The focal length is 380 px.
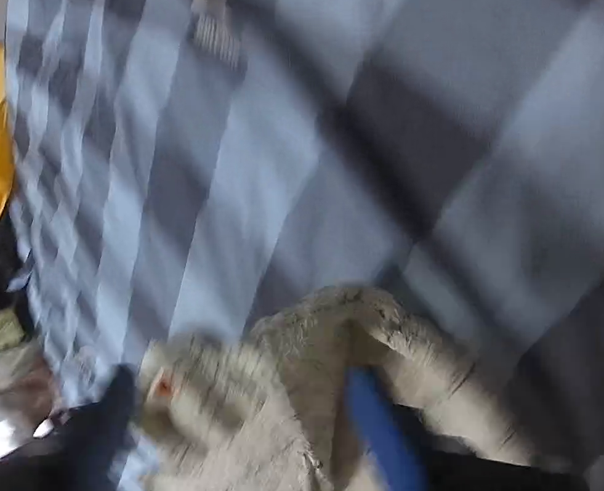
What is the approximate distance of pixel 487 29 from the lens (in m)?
0.128

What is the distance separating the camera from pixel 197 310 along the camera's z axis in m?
0.285

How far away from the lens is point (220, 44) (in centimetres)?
21.6

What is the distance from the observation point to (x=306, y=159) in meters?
0.196

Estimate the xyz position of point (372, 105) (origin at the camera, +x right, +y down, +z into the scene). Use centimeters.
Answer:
(3.5, -6.6, 16.9)

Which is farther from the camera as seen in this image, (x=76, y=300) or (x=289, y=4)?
(x=76, y=300)

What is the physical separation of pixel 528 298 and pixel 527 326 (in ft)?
0.043

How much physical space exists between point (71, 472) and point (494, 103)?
0.181 metres

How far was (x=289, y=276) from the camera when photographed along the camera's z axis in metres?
0.219

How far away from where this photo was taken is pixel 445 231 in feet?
0.528

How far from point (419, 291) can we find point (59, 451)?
158 millimetres

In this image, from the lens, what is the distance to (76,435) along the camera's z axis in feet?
0.207

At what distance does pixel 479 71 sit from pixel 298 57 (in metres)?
0.096

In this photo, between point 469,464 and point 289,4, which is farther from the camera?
point 289,4

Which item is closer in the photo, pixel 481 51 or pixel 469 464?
pixel 469 464

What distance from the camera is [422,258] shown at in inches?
6.70

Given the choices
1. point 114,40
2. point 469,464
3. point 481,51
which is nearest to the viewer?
point 469,464

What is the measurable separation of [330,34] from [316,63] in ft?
0.059

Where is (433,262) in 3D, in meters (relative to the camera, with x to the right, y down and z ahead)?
(0.061, 0.007, 0.167)

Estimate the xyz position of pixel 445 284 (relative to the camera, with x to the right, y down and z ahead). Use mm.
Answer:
(66, 17, 165)

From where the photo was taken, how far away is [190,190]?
26.3cm

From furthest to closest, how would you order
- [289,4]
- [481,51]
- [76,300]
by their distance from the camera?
[76,300] → [289,4] → [481,51]

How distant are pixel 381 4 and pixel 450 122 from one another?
0.066 metres
